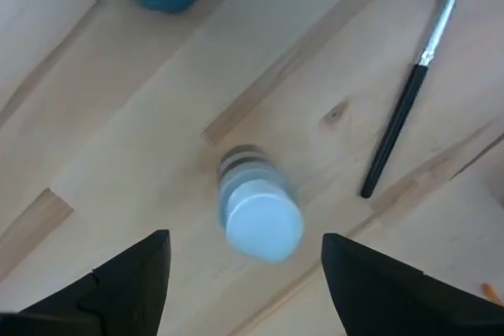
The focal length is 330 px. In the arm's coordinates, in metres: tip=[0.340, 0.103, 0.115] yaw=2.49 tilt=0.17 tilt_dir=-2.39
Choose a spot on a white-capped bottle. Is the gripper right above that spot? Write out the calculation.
White-capped bottle: at (257, 208)
Where the gripper would land: (245, 239)
Error right in the image ≈ 0.004 m
Error up in the image ≈ 0.011 m
Image right, in the arm's axes = (cos(yaw), sin(yaw)) = (cos(2.49), sin(2.49)) = (-0.795, 0.606)
Image up, in the arm's axes = (-sin(yaw), cos(yaw)) = (-0.606, -0.795)
Move = error right * image right + error up * image up = 0.004 * (-0.795, 0.606) + 0.011 * (-0.606, -0.795) = (-0.010, -0.006) m
Target = tip + move = (0.340, 0.103) + (-0.010, -0.006) = (0.330, 0.097) m
Distance to move = sqrt((-0.010)^2 + (-0.006)^2) = 0.012 m
Lined up (within 0.02 m)? 0.012 < 0.02, so yes
